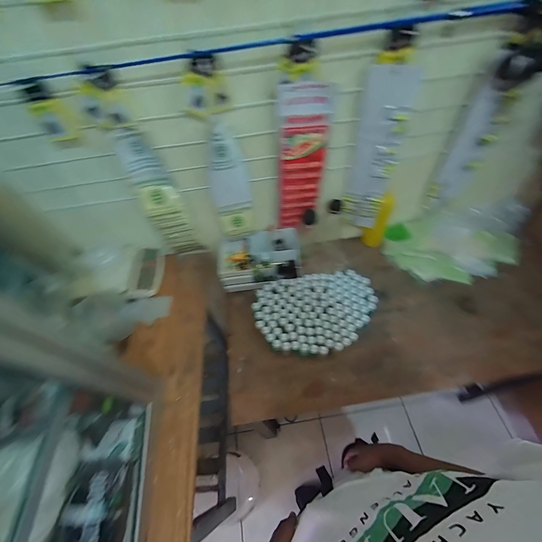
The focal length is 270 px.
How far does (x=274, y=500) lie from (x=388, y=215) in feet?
3.850

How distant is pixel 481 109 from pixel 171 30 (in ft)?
2.087

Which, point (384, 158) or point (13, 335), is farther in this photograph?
point (384, 158)

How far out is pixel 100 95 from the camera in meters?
0.472

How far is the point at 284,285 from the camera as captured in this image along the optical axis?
78.1cm

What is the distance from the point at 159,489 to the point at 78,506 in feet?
0.458

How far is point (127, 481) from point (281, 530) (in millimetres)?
337

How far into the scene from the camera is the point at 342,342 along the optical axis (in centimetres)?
68.0

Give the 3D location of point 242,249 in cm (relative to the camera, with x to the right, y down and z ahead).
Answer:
(-8.6, -6.3, 81.1)

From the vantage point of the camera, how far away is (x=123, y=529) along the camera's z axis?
44.3 centimetres

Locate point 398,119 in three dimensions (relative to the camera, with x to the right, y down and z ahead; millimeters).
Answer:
(263, -312, 565)

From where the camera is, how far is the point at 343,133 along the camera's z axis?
61.1cm

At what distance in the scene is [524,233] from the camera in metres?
0.857

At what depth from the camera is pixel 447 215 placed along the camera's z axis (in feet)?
2.860

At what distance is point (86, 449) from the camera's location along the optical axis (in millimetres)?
492

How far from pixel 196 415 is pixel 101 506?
19.6cm

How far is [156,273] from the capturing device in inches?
29.57

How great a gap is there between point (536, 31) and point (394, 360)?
2.297ft

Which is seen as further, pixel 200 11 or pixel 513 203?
pixel 513 203

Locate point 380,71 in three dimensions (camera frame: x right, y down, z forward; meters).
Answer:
(0.208, -0.378, 0.520)

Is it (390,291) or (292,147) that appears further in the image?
(390,291)

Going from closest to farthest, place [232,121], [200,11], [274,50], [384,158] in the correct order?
[200,11]
[274,50]
[232,121]
[384,158]

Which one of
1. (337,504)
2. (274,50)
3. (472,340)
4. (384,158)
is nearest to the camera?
(337,504)
